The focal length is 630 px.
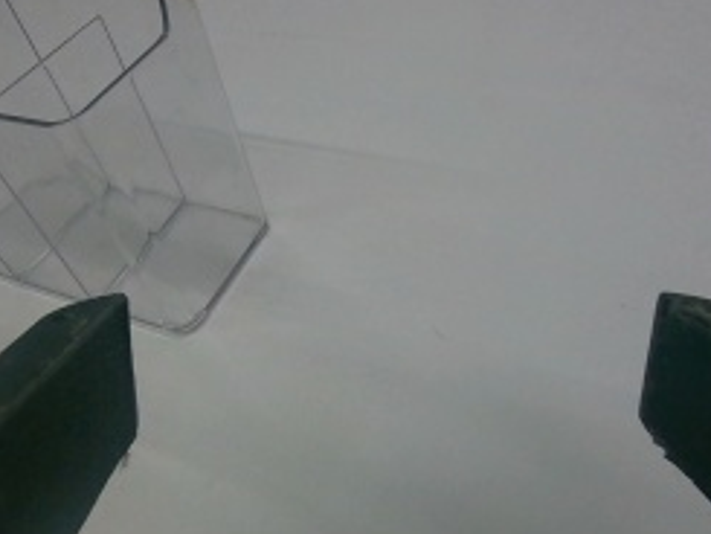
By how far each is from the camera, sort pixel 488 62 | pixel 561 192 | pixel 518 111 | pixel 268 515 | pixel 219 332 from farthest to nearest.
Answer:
pixel 488 62 → pixel 518 111 → pixel 561 192 → pixel 219 332 → pixel 268 515

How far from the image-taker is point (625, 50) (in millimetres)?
289

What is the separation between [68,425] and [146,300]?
13.2 centimetres

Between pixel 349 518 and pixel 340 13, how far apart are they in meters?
0.284

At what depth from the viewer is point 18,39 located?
216mm

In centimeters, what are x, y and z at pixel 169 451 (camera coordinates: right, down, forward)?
(-5.5, 5.5, 18.3)

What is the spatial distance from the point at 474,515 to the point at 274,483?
0.054 m

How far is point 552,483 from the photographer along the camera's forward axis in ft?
0.528

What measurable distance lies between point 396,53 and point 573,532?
24.0cm

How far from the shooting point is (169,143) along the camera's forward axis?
0.581ft

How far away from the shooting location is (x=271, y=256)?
23.3cm

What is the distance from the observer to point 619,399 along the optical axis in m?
0.174

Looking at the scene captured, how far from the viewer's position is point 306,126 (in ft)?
0.943

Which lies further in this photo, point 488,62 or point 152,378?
point 488,62

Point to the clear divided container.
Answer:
(27, 129)

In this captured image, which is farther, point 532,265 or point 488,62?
point 488,62

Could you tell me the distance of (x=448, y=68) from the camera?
0.301m

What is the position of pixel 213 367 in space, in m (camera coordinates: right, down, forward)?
(-0.046, 0.033, 0.202)
